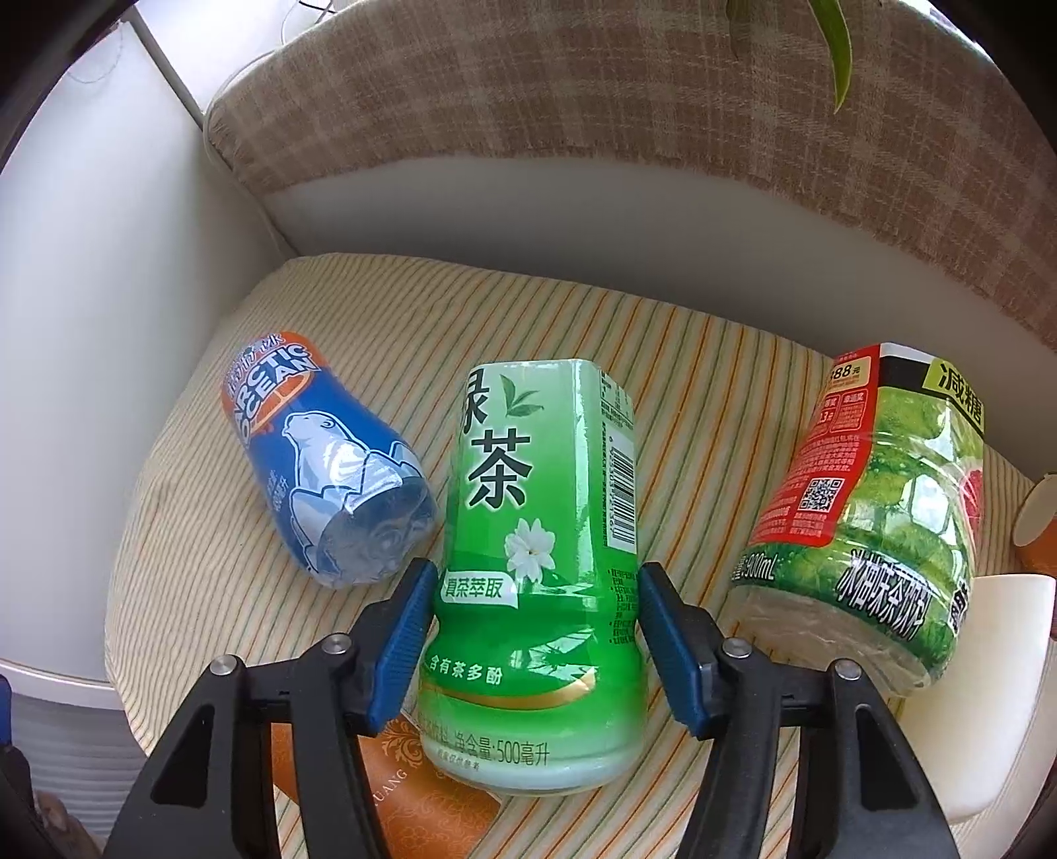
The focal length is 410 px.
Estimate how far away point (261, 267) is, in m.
0.351
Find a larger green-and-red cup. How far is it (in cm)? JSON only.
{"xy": [878, 516], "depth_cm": 7.0}
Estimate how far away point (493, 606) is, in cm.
8.9
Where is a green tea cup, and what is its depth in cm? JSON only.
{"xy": [535, 562], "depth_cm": 9.2}
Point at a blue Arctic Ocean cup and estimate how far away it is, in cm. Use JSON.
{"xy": [329, 470], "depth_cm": 12.5}
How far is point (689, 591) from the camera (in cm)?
14.3
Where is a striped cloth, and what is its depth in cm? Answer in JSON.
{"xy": [713, 371], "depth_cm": 17.6}
